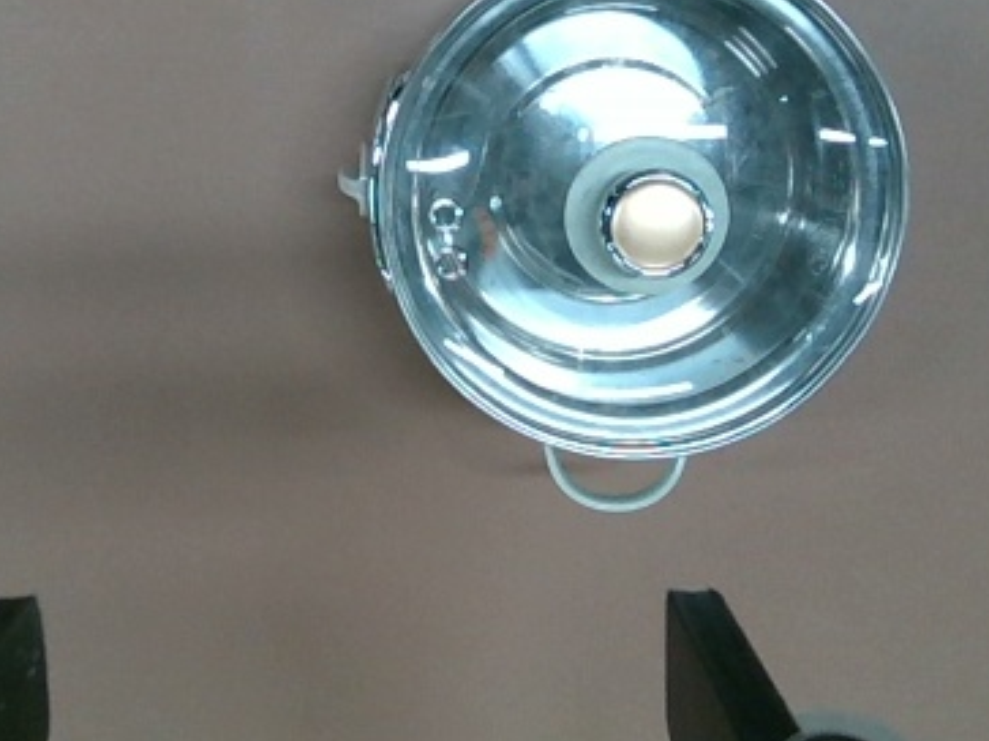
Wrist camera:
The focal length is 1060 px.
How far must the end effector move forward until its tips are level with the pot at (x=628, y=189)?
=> 28.0 cm
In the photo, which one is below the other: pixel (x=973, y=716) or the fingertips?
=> Pixel (x=973, y=716)
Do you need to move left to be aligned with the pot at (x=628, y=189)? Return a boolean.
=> False
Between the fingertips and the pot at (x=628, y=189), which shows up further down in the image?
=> The fingertips
